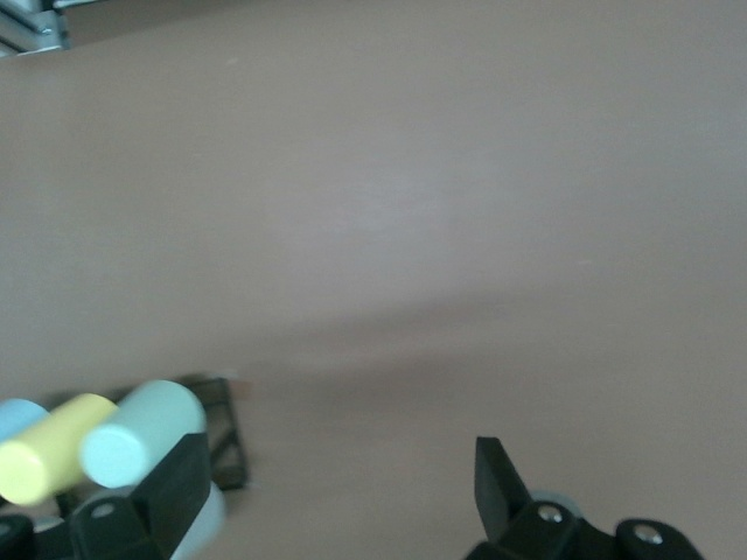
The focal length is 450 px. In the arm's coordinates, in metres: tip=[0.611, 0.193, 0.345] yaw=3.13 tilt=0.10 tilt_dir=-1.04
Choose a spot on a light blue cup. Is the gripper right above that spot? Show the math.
Light blue cup: pixel (15, 417)
Where the gripper would land: (379, 323)
Offset right in the picture ≈ -0.348 m
Offset up in the picture ≈ -0.077 m
Picture right, in the arm's axes = (cos(yaw), sin(yaw)) = (cos(3.13), sin(3.13)) = (-1.000, 0.012)
Picture up, in the arm's axes = (-sin(yaw), cos(yaw)) = (-0.012, -1.000)
Move = offset right * picture right + offset up * picture up = -0.348 * (-1.000, 0.012) + (-0.077) * (-0.012, -1.000) = (0.349, 0.073) m
Target = tip + move = (0.611, 0.193) + (0.349, 0.073) = (0.960, 0.266) m
Distance to move = sqrt(0.349^2 + 0.073^2) = 0.357 m
Lined up (within 0.02 m)? 0.357 >= 0.02, so no
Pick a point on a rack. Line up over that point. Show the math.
Rack: pixel (228, 432)
Where the gripper would land: (379, 323)
Offset right in the picture ≈ -0.175 m
Offset up in the picture ≈ -0.123 m
Picture right, in the arm's axes = (cos(yaw), sin(yaw)) = (cos(3.13), sin(3.13)) = (-1.000, 0.012)
Picture up, in the arm's axes = (-sin(yaw), cos(yaw)) = (-0.012, -1.000)
Move = offset right * picture right + offset up * picture up = -0.175 * (-1.000, 0.012) + (-0.123) * (-0.012, -1.000) = (0.176, 0.121) m
Target = tip + move = (0.611, 0.193) + (0.176, 0.121) = (0.787, 0.314) m
Distance to move = sqrt(0.176^2 + 0.121^2) = 0.214 m
Lined up before the move (within 0.02 m)? 0.214 >= 0.02, so no
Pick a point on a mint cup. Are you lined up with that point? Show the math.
Mint cup: pixel (140, 434)
Where the gripper would land: (379, 323)
Offset right in the picture ≈ -0.195 m
Offset up in the picture ≈ -0.073 m
Picture right, in the arm's axes = (cos(yaw), sin(yaw)) = (cos(3.13), sin(3.13)) = (-1.000, 0.012)
Picture up, in the arm's axes = (-sin(yaw), cos(yaw)) = (-0.012, -1.000)
Move = offset right * picture right + offset up * picture up = -0.195 * (-1.000, 0.012) + (-0.073) * (-0.012, -1.000) = (0.196, 0.071) m
Target = tip + move = (0.611, 0.193) + (0.196, 0.071) = (0.807, 0.264) m
Distance to move = sqrt(0.196^2 + 0.071^2) = 0.208 m
Lined up (within 0.02 m)? 0.208 >= 0.02, so no
